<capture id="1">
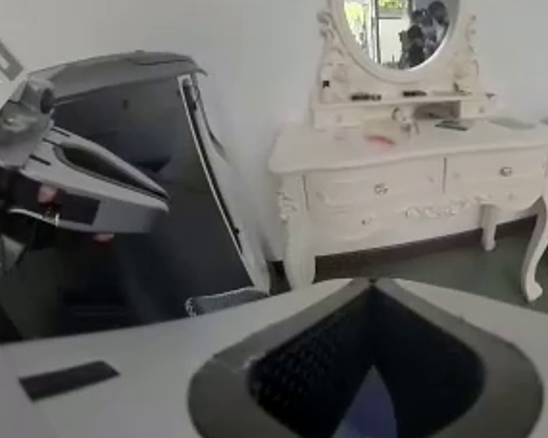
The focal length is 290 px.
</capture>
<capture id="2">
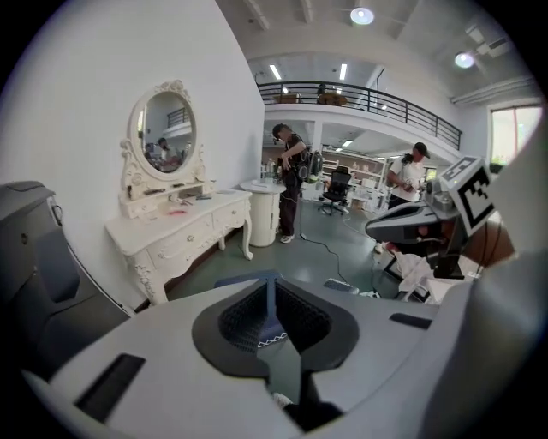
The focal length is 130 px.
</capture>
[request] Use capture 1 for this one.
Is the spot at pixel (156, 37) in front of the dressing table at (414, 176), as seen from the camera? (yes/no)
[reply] No.
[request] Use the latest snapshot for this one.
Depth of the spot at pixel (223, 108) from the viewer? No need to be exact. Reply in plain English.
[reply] From where the picture was taken, the spot at pixel (223, 108) is about 104 cm away.
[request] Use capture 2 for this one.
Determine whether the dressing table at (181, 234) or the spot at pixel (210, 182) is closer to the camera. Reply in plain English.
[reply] Between the spot at pixel (210, 182) and the dressing table at (181, 234), the nearer to the camera turns out to be the dressing table at (181, 234).
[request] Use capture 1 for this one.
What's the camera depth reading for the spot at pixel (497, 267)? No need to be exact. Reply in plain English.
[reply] The distance between the lens and the spot at pixel (497, 267) is 117 cm.
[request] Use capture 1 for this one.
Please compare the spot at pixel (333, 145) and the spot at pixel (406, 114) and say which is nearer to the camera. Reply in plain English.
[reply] The nearer to the camera, of the spot at pixel (333, 145) and the spot at pixel (406, 114), is the spot at pixel (333, 145).
